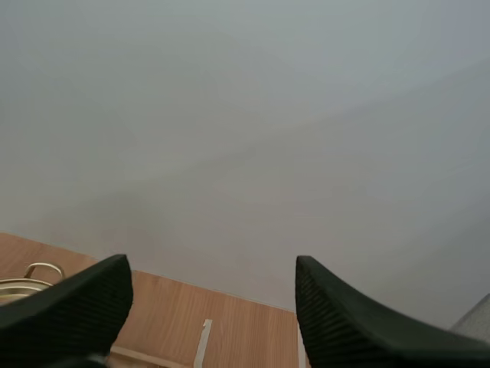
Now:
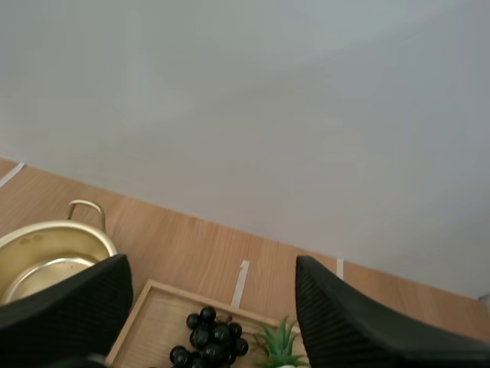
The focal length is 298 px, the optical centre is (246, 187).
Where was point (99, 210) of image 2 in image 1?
[59, 272]
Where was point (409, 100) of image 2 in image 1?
[345, 169]
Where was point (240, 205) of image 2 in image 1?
[203, 263]
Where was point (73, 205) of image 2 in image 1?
[31, 267]
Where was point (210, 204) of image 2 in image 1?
[174, 262]
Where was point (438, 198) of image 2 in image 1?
[380, 252]
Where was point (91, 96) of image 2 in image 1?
[61, 162]
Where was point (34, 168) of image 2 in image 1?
out of view
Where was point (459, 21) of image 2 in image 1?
[374, 111]
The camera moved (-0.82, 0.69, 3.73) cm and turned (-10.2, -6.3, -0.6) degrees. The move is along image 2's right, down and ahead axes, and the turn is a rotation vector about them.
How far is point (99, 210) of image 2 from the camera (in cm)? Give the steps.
Same point in image 1: (59, 272)
Lens distortion: small
With the camera's turn undone = (59, 272) rotated by (10.2, 6.3, 0.6) degrees = (106, 212)
Disparity in x = 106 − 99 = 7 px, too small to triangulate
Depth ≈ 41.4 cm
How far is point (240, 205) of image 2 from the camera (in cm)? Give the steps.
Same point in image 1: (203, 263)
Lens distortion: small
With the camera's turn undone = (203, 263) rotated by (10.2, 6.3, 0.6) degrees = (236, 208)
Disparity in x = 236 − 240 = -4 px, too small to triangulate
Depth ≈ 49.7 cm
